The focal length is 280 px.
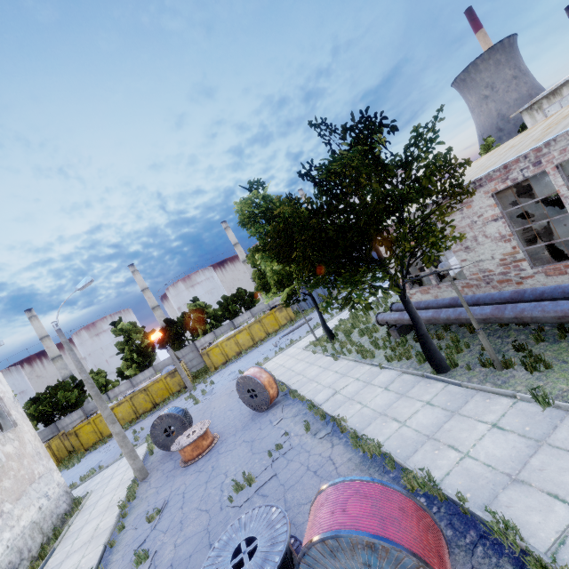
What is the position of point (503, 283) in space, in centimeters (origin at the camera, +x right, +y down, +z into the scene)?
(888, -5, 1153)

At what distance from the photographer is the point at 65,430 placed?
33.1 meters

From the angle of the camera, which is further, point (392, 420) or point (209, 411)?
point (209, 411)

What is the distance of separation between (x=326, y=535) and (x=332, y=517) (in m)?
0.27

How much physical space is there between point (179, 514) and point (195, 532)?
1713mm

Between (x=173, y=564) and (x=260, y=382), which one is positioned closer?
(x=173, y=564)

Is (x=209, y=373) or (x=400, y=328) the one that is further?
(x=209, y=373)

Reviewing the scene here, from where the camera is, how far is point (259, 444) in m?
11.3

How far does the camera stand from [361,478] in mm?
4336

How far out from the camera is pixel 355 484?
4.29 metres

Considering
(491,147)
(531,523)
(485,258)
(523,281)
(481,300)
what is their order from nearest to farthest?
(531,523) < (481,300) < (523,281) < (485,258) < (491,147)

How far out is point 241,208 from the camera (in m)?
17.8

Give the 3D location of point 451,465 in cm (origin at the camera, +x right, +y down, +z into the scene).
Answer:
(360, 391, 614)

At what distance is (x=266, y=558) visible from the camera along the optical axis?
532 centimetres

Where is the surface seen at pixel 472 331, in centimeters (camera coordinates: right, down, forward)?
(705, 175, 1066)

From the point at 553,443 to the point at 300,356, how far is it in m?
15.0

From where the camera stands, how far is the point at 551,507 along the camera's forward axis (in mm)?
4535

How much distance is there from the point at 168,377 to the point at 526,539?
31.3 metres

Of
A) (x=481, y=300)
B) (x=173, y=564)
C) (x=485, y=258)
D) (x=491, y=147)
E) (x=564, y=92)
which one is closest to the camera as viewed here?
(x=173, y=564)

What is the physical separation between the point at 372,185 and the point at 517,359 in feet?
21.9

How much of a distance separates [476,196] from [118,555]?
17765 millimetres

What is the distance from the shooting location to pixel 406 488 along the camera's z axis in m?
5.95

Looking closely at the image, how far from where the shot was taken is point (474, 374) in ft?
27.8
